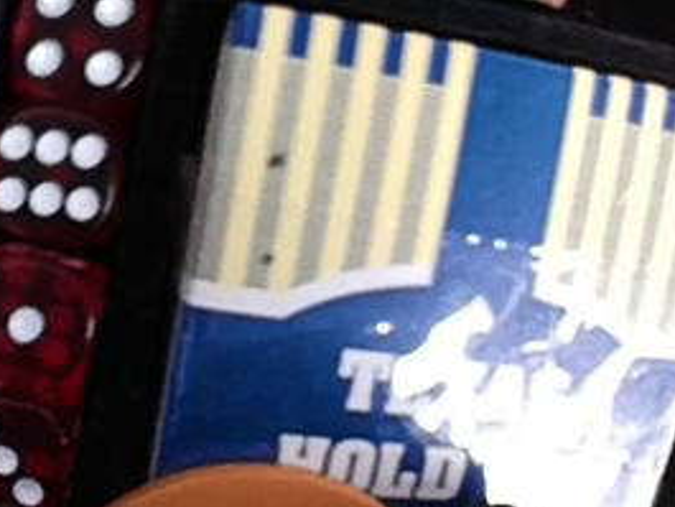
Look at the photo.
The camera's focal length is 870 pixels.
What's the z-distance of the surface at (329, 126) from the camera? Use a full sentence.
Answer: The estimated depth of the surface at (329, 126) from the camera is 3.5 inches.
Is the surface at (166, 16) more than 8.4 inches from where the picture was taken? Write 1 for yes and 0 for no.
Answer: 0
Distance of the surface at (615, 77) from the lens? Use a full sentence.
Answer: The image puts the surface at (615, 77) at a depth of 3.8 inches.
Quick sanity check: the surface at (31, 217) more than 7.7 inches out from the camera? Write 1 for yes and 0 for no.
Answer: 0
